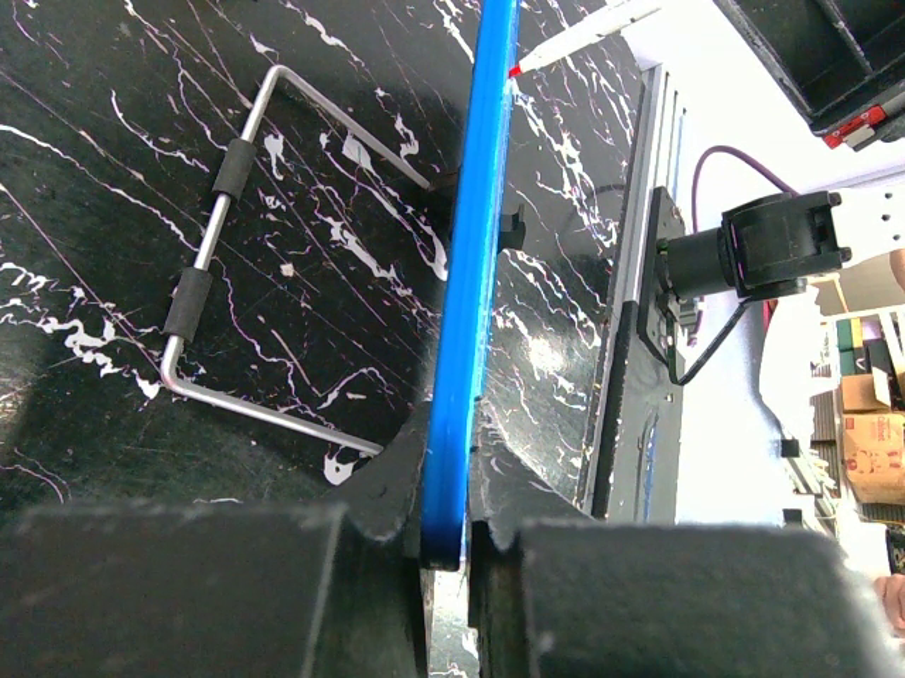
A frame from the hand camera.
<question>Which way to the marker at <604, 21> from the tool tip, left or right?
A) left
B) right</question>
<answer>B</answer>
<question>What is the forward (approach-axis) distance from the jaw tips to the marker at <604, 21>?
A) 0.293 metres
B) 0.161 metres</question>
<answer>B</answer>
